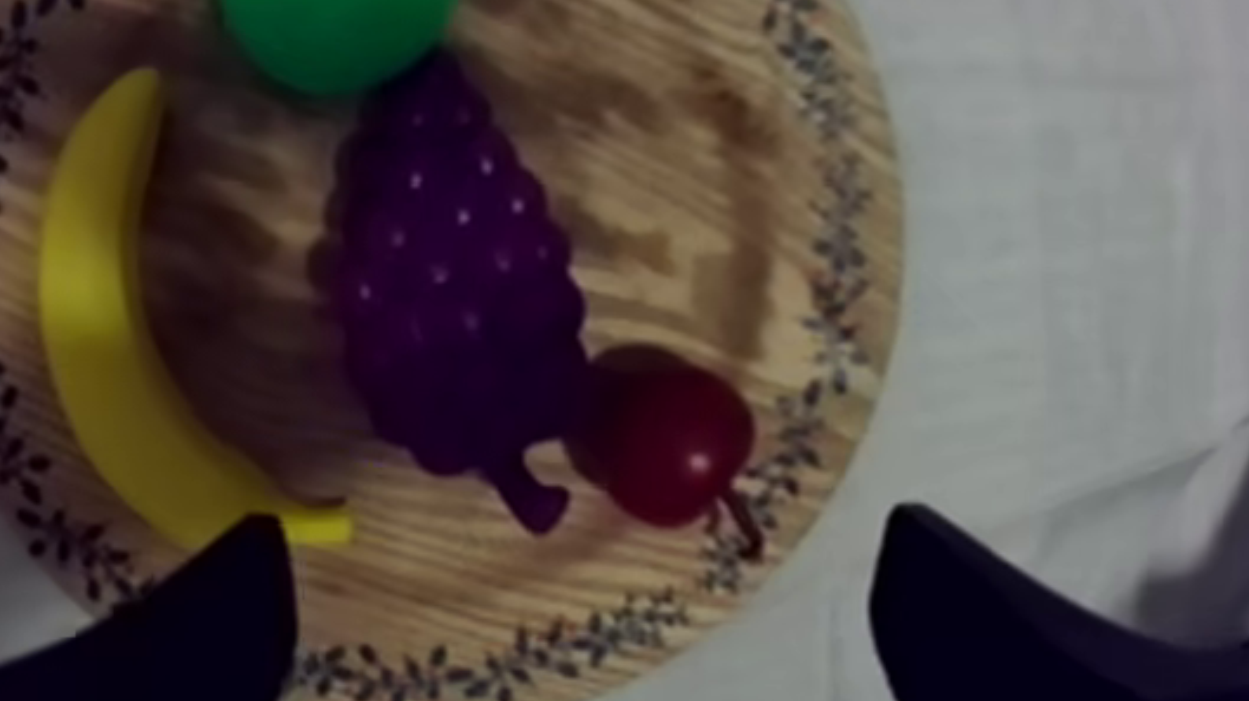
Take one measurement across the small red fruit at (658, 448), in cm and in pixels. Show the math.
Actual size ≈ 4.8 cm
Edges: (631, 516), (692, 367)
Apparent size = √((692 - 631)² + (516 - 367)²) = 161 px
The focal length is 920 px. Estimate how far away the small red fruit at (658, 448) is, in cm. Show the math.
Depth = focal length · actual size / apparent size = 920 · 4.8 / 161 = 27.4 cm
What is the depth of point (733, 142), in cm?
29.1
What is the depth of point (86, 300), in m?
0.23
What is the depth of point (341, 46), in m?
0.22
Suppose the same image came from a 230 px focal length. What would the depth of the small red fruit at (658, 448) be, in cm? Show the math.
Depth = focal length · actual size / apparent size = 230 · 4.8 / 161 = 6.9 cm
